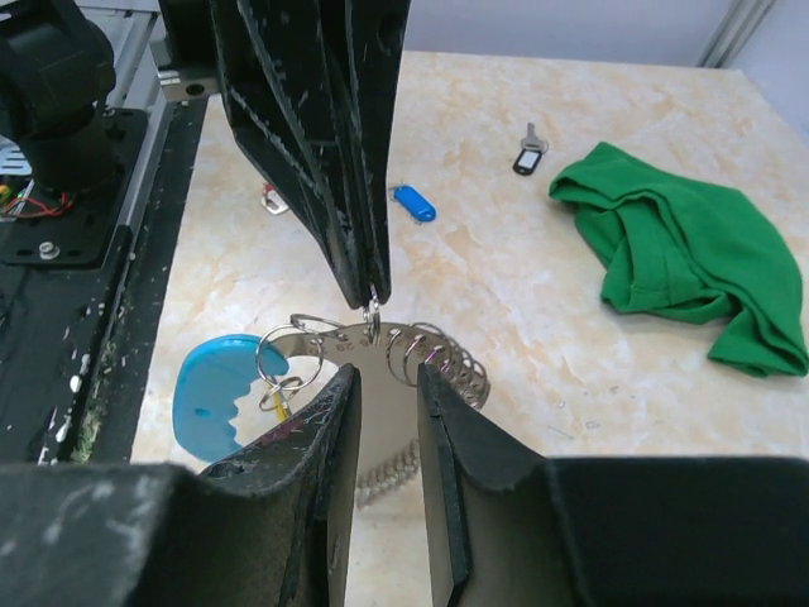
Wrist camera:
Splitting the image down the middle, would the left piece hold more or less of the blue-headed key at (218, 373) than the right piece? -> More
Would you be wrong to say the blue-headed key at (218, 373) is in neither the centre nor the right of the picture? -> No
